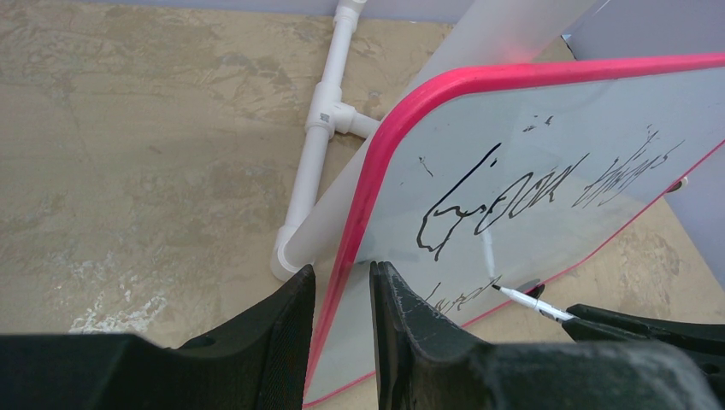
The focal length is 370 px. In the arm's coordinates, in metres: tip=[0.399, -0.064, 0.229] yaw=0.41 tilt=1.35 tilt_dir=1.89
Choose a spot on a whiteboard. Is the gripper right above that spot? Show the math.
Whiteboard: pixel (545, 147)
Spot straight below the gripper: (348, 268)
Offset right in the image: about 0.065 m
Offset up in the image: about 0.042 m
Image right, in the arm's axes = (cos(yaw), sin(yaw)) = (cos(0.41), sin(0.41)) = (0.917, 0.399)
Image up, in the arm's axes = (-sin(yaw), cos(yaw)) = (-0.399, 0.917)
Move = offset right * image right + offset up * image up = 0.065 * (0.917, 0.399) + 0.042 * (-0.399, 0.917) = (0.043, 0.064) m
New position = tip + move = (0.399, -0.064) + (0.043, 0.064) = (0.442, 0.000) m
Distance to move = sqrt(0.043^2 + 0.064^2) = 0.077 m
Lined up (within 0.02 m)? 0.077 >= 0.02, so no
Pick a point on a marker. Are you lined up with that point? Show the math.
Marker: pixel (557, 315)
Spot straight below the gripper: (348, 268)
Offset right in the image: about 0.205 m
Offset up in the image: about 0.012 m, after correcting for the viewing angle (in raw pixels, the point is below the landing spot)
Image right, in the arm's axes = (cos(yaw), sin(yaw)) = (cos(0.41), sin(0.41)) = (0.917, 0.399)
Image up, in the arm's axes = (-sin(yaw), cos(yaw)) = (-0.399, 0.917)
Move = offset right * image right + offset up * image up = 0.205 * (0.917, 0.399) + 0.012 * (-0.399, 0.917) = (0.183, 0.093) m
New position = tip + move = (0.399, -0.064) + (0.183, 0.093) = (0.582, 0.029) m
Distance to move = sqrt(0.183^2 + 0.093^2) = 0.205 m
Lined up (within 0.02 m)? 0.205 >= 0.02, so no
